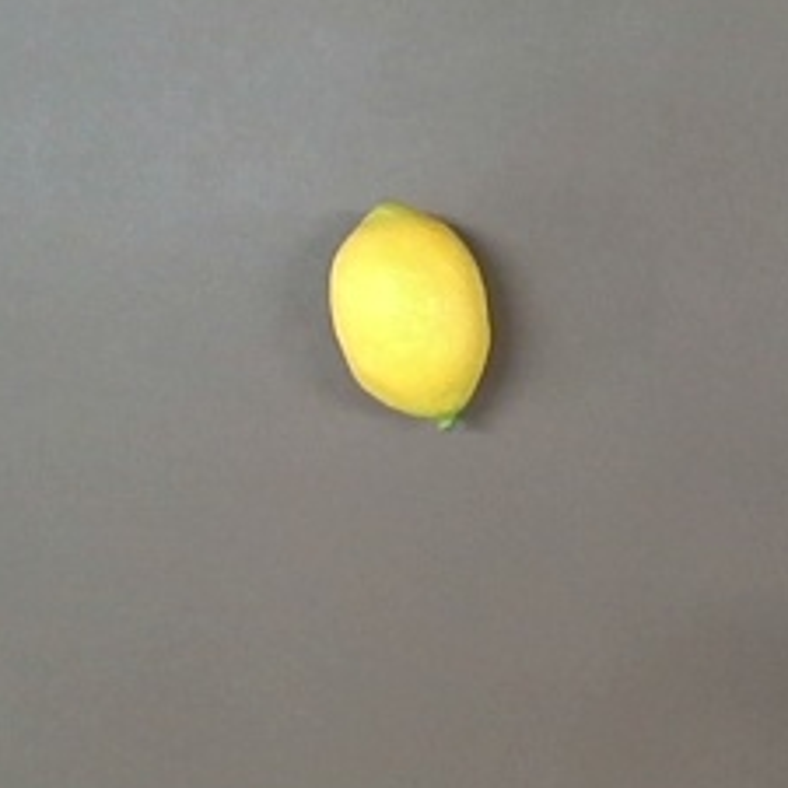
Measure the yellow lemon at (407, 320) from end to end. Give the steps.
True size ≈ 7.5 cm
Endpoints: (381, 399), (440, 223)
Size in pixels = √((440 − 381)² + (399 − 223)²) = 186 px
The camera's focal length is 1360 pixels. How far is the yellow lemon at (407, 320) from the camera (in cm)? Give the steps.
Distance from the camera = focal length × true size / size in pixels = 1360 × 7.5 / 186 = 54.8 cm
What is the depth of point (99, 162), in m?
0.585
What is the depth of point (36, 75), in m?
0.581
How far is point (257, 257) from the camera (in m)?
0.588
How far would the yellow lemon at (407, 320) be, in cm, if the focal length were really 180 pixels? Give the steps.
Distance from the camera = focal length × true size / size in pixels = 180 × 7.5 / 186 = 7.3 cm
